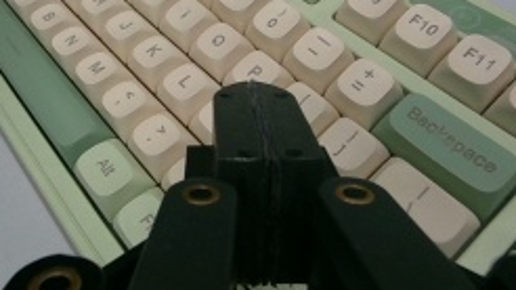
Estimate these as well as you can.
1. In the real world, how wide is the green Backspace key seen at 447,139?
1.8 centimeters.
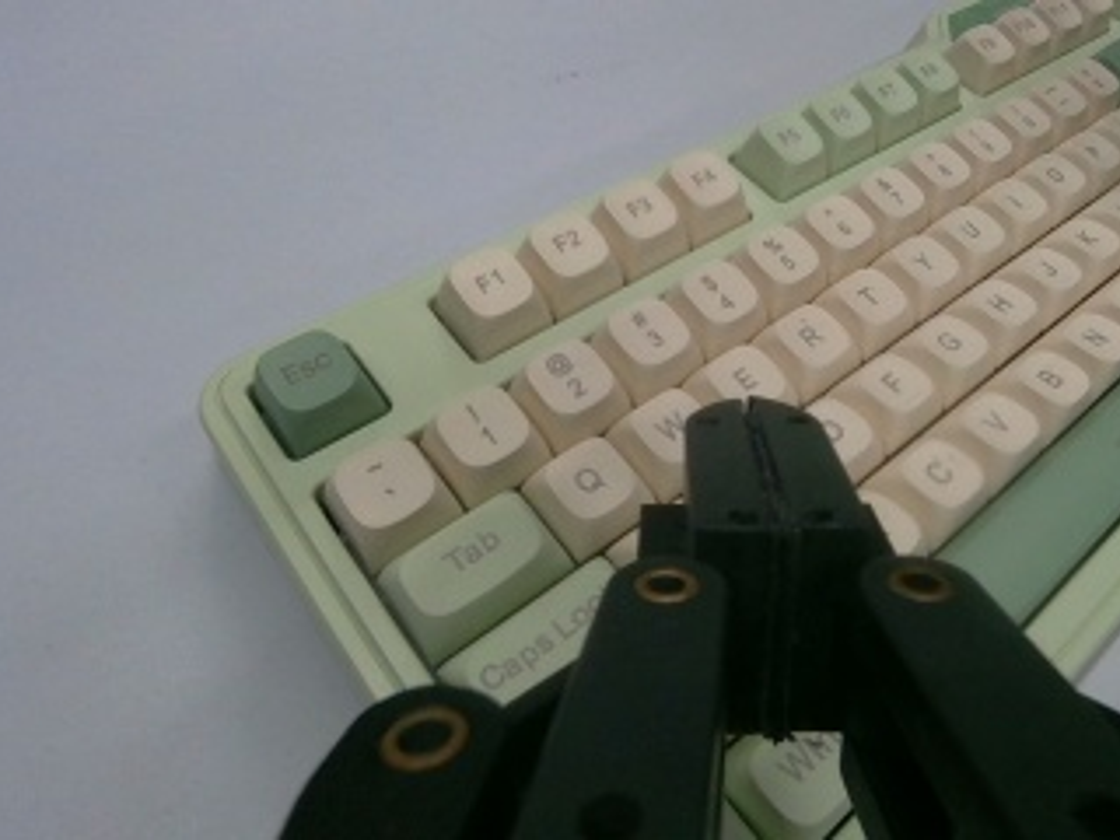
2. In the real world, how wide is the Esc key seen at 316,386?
2.0 centimeters.
